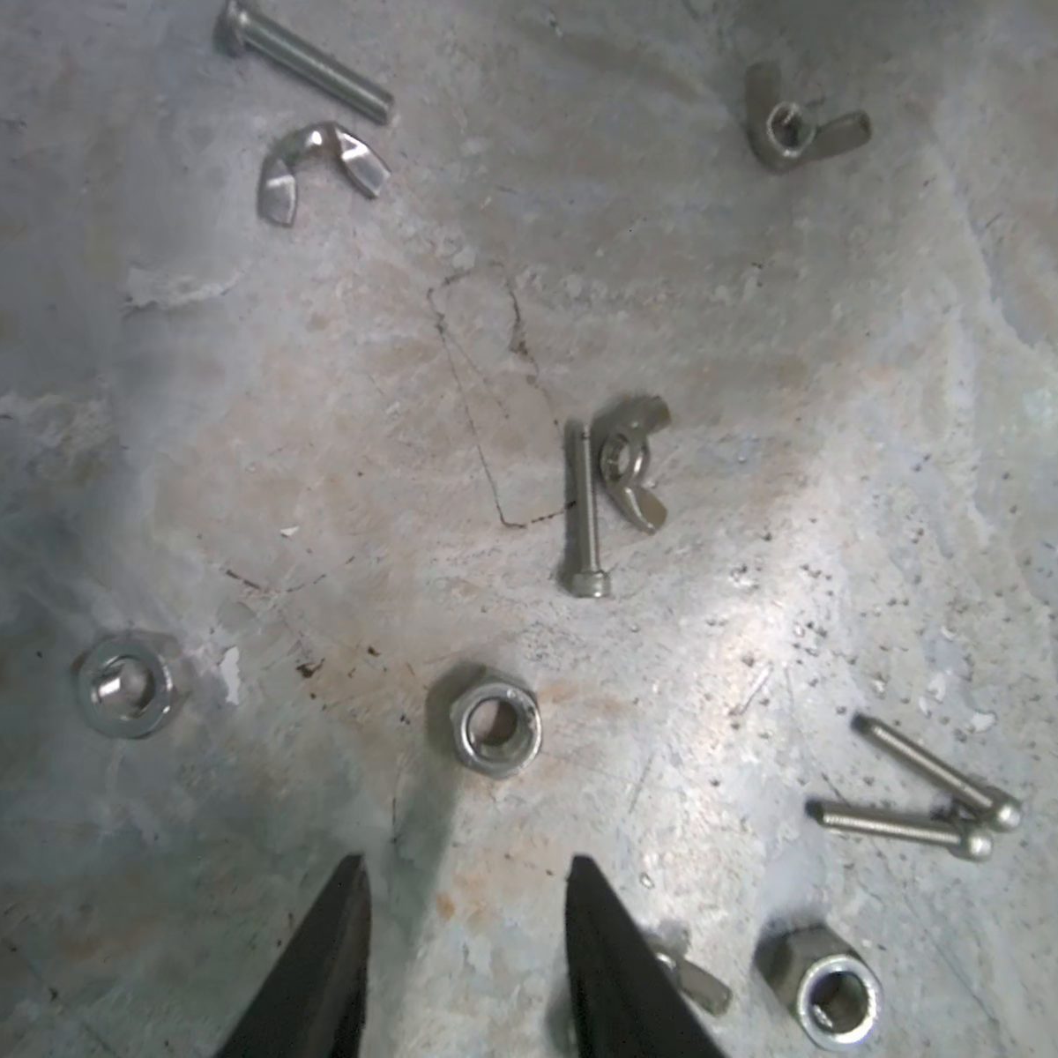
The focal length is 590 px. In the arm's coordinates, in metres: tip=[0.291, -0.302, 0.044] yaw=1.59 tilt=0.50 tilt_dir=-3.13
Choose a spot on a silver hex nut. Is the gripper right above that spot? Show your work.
Silver hex nut: pixel (495, 722)
Where the gripper would land: (471, 778)
Error right in the image ~ 0.005 m
Error up in the image ~ 0.012 m
Image right, in the arm's axes = (cos(yaw), sin(yaw)) = (cos(1.59), sin(1.59)) = (-0.019, 1.000)
Image up, in the arm's axes = (-sin(yaw), cos(yaw)) = (-1.000, -0.019)
Move = error right * image right + error up * image up = 0.005 * (-0.019, 1.000) + 0.012 * (-1.000, -0.019) = (-0.012, 0.005) m
Target = tip + move = (0.291, -0.302) + (-0.012, 0.005) = (0.279, -0.297) m
Distance to move = sqrt((-0.012)**2 + 0.005**2) = 0.013 m
Lined up (within 0.02 m)? 0.013 < 0.02, so yes
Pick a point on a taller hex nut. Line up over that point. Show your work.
Taller hex nut: pixel (828, 994)
Where the gripper would land: (471, 778)
Error right in the image ~ 0.079 m
Error up in the image ~ -0.045 m
Image right, in the arm's axes = (cos(yaw), sin(yaw)) = (cos(1.59), sin(1.59)) = (-0.019, 1.000)
Image up, in the arm's axes = (-sin(yaw), cos(yaw)) = (-1.000, -0.019)
Move = error right * image right + error up * image up = 0.079 * (-0.019, 1.000) + (-0.045) * (-1.000, -0.019) = (0.043, 0.080) m
Target = tip + move = (0.291, -0.302) + (0.043, 0.080) = (0.334, -0.222) m
Distance to move = sqrt(0.043**2 + 0.080**2) = 0.091 m
Lined up to begin with (within 0.02 m)? 0.091 >= 0.02, so no
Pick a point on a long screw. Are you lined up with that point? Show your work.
Long screw: pixel (304, 66)
Where the gripper would land: (471, 778)
Error right in the image ~ -0.036 m
Error up in the image ~ 0.146 m
Image right, in the arm's axes = (cos(yaw), sin(yaw)) = (cos(1.59), sin(1.59)) = (-0.019, 1.000)
Image up, in the arm's axes = (-sin(yaw), cos(yaw)) = (-1.000, -0.019)
Move = error right * image right + error up * image up = -0.036 * (-0.019, 1.000) + 0.146 * (-1.000, -0.019) = (-0.145, -0.039) m
Target = tip + move = (0.291, -0.302) + (-0.145, -0.039) = (0.146, -0.341) m
Distance to move = sqrt((-0.145)**2 + (-0.039)**2) = 0.150 m
Lined up (within 0.02 m)? 0.150 >= 0.02, so no
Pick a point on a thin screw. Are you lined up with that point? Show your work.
Thin screw: pixel (584, 507)
Where the gripper would land: (471, 778)
Error right in the image ~ 0.025 m
Error up in the image ~ 0.058 m
Image right, in the arm's axes = (cos(yaw), sin(yaw)) = (cos(1.59), sin(1.59)) = (-0.019, 1.000)
Image up, in the arm's axes = (-sin(yaw), cos(yaw)) = (-1.000, -0.019)
Move = error right * image right + error up * image up = 0.025 * (-0.019, 1.000) + 0.058 * (-1.000, -0.019) = (-0.058, 0.024) m
Target = tip + move = (0.291, -0.302) + (-0.058, 0.024) = (0.233, -0.278) m
Distance to move = sqrt((-0.058)**2 + 0.024**2) = 0.063 m
Lined up (within 0.02 m)? 0.063 >= 0.02, so no
